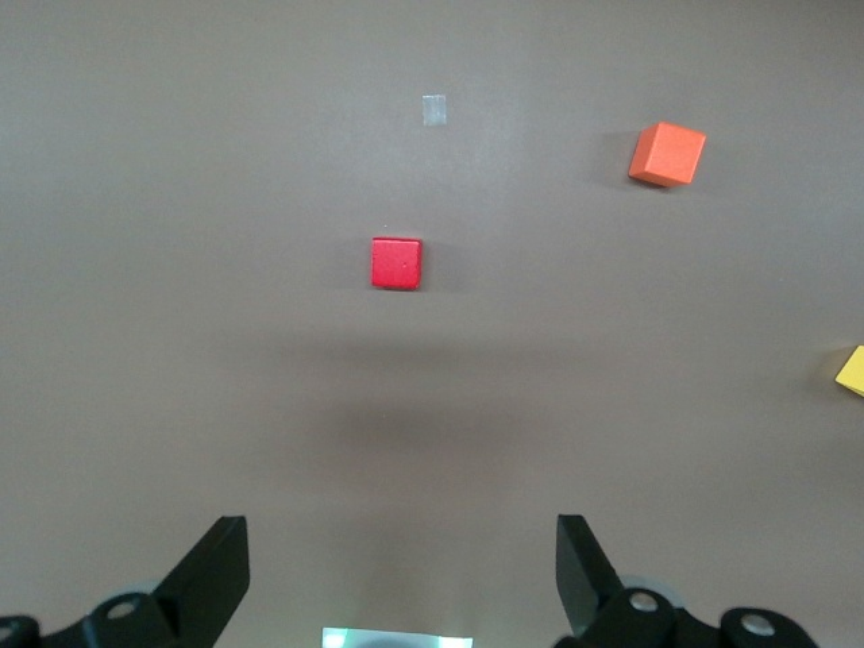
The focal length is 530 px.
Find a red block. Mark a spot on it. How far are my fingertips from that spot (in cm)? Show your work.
Where the fingertips would meet: pixel (403, 527), depth ~ 16.4 cm
Red block: pixel (396, 262), depth ~ 53.8 cm
Ahead = object depth - fingertip depth = 53.8 - 16.4 = 37.4 cm
Right of the fingertips ~ -3.1 cm
Down from the fingertips ~ -13.1 cm
Total distance = sqrt(ahead**2 + right**2 + down**2) = sqrt(37.4**2 + (-3.1)**2 + (-13.1)**2) = 39.7 cm
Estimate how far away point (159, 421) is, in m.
0.616
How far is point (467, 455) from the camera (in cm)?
62.3
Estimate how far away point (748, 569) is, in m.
0.654
